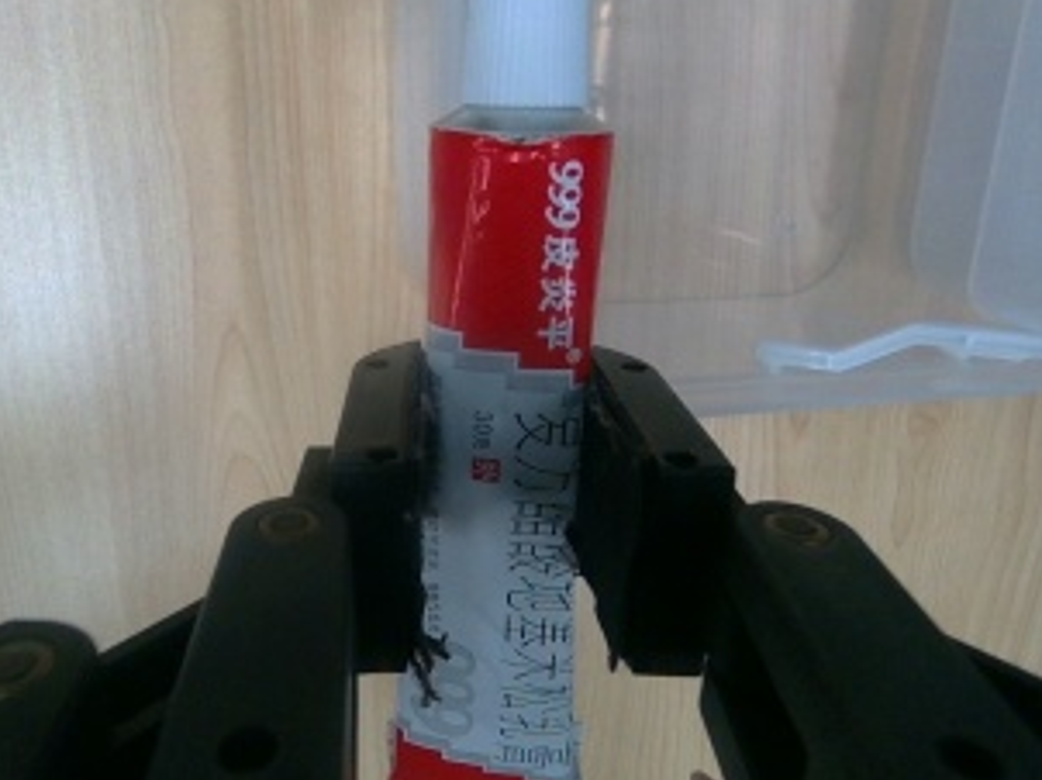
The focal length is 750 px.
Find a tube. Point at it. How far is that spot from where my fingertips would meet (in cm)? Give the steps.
Where the fingertips would meet: pixel (482, 419), depth ≈ 11.2 cm
Tube: pixel (519, 146), depth ≈ 8.2 cm
Forward = object depth - fingertip depth = 8.2 - 11.2 = -3.0 cm
Right of the fingertips ≈ 0.2 cm
Down from the fingertips ≈ -3.2 cm
Total distance = sqrt(forward^2 + right^2 + down^2) = sqrt((-3.0)^2 + 0.2^2 + (-3.2)^2) = 4.4 cm
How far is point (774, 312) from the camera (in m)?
0.290
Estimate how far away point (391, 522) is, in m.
0.077
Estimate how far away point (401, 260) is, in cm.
25.7
